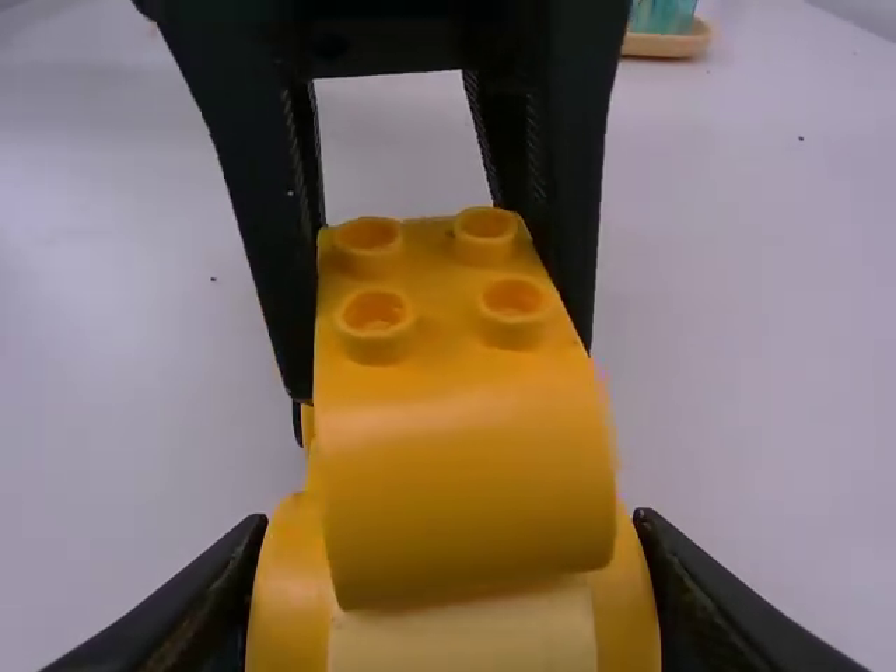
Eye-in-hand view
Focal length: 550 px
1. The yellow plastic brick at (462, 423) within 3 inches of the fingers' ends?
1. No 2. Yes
2.
